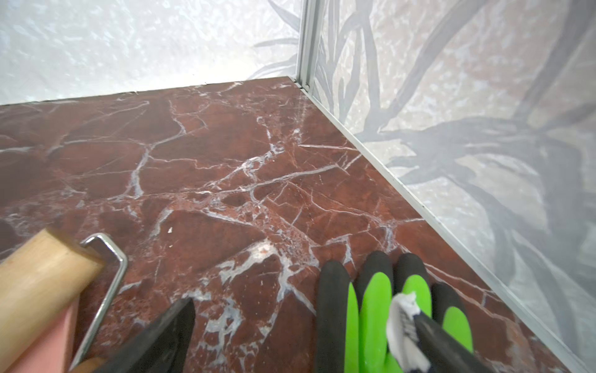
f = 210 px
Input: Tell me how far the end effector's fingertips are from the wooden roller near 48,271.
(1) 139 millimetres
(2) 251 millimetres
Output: (1) 139 millimetres
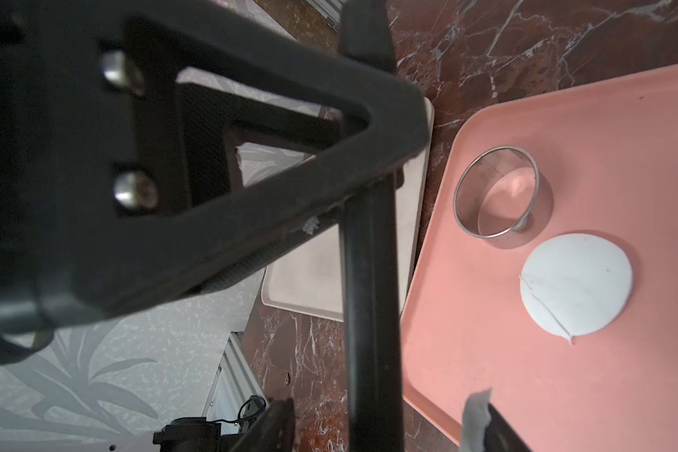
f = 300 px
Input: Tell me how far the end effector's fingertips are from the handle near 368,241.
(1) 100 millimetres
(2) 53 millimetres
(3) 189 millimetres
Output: (2) 53 millimetres
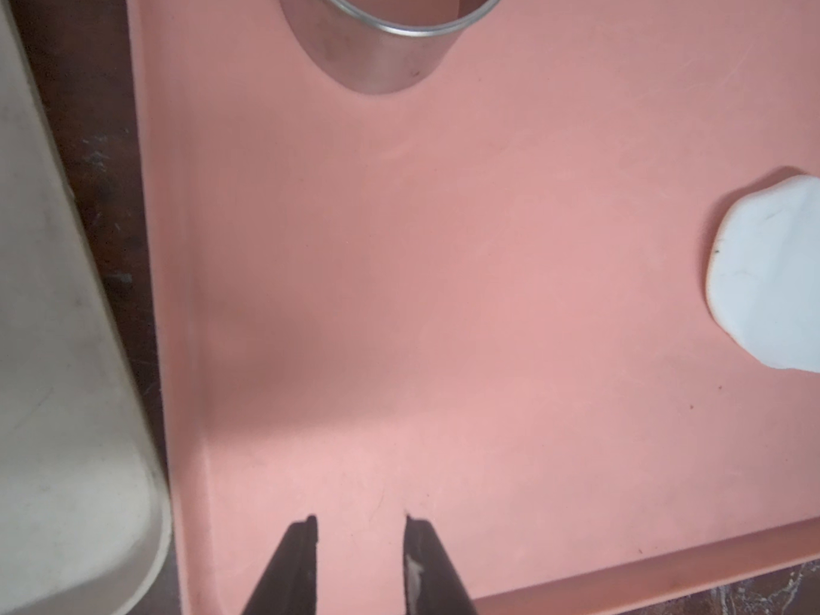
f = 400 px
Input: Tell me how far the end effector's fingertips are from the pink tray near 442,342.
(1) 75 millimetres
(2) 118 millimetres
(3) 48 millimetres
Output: (1) 75 millimetres
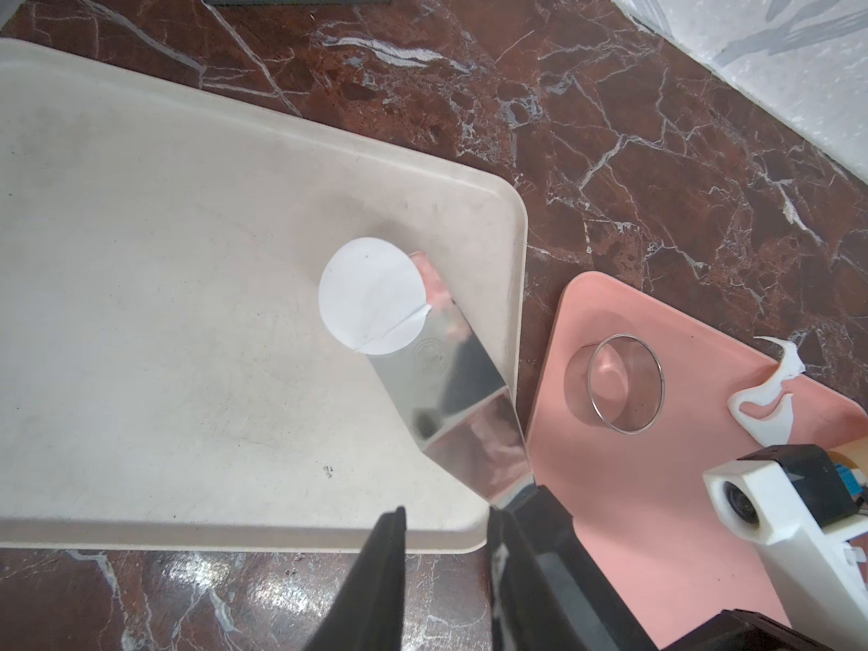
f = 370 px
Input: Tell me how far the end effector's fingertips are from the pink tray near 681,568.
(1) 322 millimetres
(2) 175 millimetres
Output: (1) 322 millimetres
